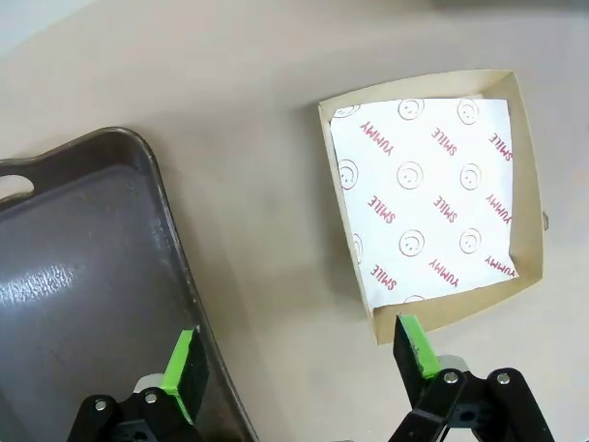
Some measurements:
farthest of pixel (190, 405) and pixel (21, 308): Pixel (21, 308)
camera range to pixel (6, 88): 18.9 cm
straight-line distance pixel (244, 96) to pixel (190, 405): 16.9 cm
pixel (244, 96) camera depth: 20.1 cm
